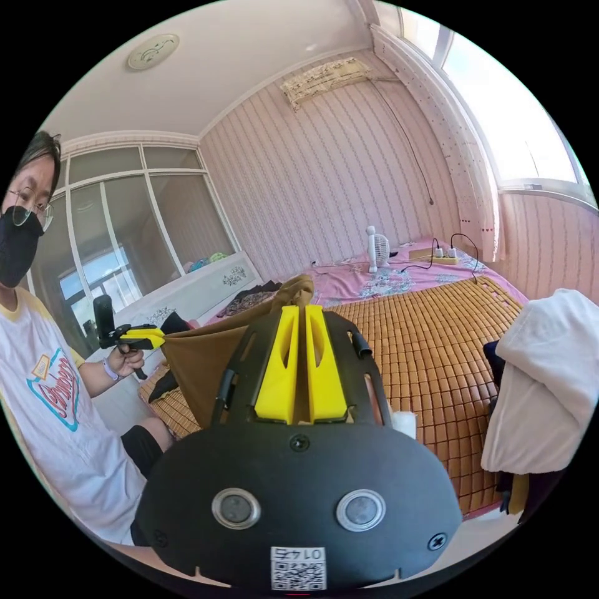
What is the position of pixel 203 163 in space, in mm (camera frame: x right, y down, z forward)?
(-1406, -2063, 1808)

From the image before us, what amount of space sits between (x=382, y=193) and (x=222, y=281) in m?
2.105

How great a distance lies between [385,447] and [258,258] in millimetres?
2614

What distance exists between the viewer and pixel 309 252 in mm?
2199

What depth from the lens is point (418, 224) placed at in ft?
5.197

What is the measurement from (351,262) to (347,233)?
461mm

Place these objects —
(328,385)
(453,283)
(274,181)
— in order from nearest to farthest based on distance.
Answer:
(328,385)
(453,283)
(274,181)

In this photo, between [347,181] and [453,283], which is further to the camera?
[347,181]

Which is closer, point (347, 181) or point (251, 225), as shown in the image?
point (347, 181)

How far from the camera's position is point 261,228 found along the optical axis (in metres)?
2.215

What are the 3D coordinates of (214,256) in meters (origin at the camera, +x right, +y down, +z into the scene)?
(-1.157, -0.667, 2.173)

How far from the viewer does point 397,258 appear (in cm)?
136.0

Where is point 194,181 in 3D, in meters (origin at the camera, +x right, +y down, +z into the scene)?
(-1.476, -1.746, 1.835)

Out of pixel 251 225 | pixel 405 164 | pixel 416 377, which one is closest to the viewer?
pixel 416 377

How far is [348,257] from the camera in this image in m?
2.064

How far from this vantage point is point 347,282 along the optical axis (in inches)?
51.12

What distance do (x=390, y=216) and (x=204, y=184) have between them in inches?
99.38

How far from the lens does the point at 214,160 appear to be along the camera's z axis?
180.5 cm

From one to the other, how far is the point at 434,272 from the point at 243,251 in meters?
2.341

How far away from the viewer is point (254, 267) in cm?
255.1

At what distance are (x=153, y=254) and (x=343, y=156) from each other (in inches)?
93.15

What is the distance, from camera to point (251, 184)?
6.268ft
